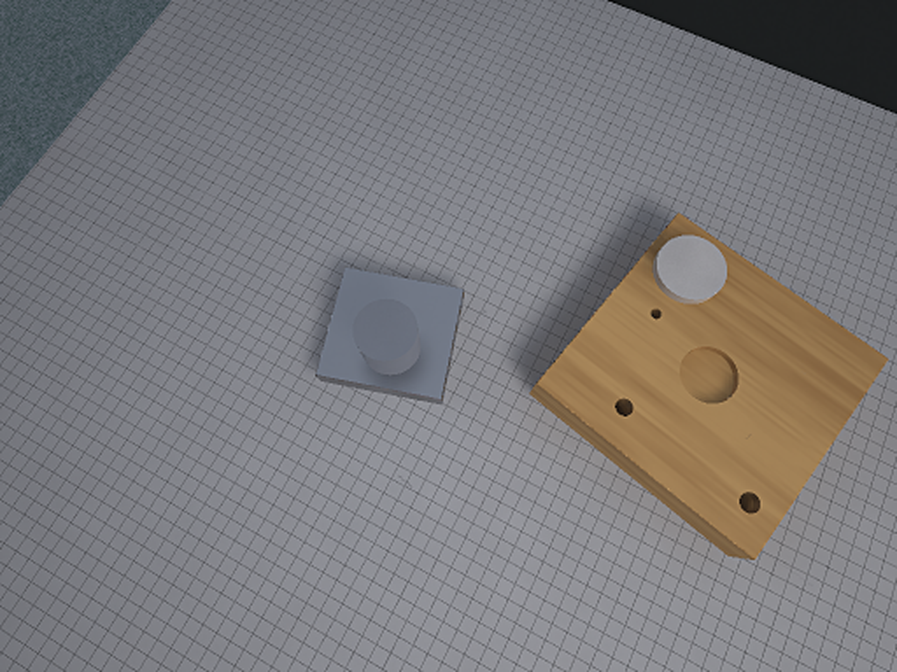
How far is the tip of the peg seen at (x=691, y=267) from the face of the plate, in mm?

About 6 millimetres.

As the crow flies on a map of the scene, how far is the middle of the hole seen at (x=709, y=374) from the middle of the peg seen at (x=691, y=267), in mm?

About 57 millimetres.

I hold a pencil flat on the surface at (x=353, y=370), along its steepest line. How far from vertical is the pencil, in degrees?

About 90°.

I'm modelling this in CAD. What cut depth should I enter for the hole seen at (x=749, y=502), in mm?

About 13 millimetres.

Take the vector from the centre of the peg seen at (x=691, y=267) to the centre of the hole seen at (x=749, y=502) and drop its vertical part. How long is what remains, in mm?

About 121 millimetres.

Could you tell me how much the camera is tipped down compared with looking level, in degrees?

About 73°.

